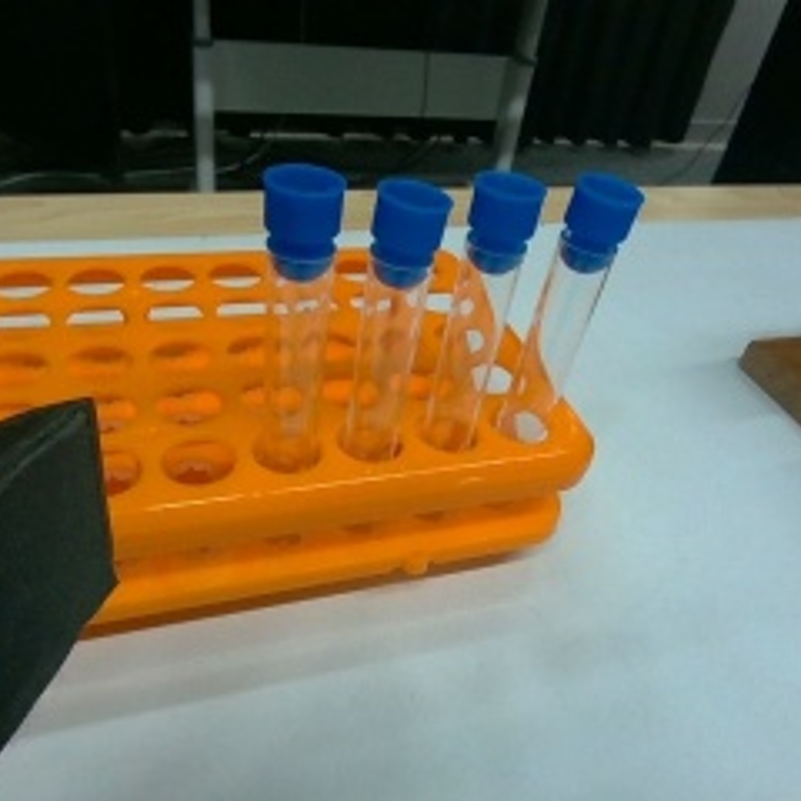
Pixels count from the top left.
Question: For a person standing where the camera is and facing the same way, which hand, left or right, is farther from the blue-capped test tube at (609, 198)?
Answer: Left.

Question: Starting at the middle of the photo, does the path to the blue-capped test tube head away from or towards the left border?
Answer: Away from.

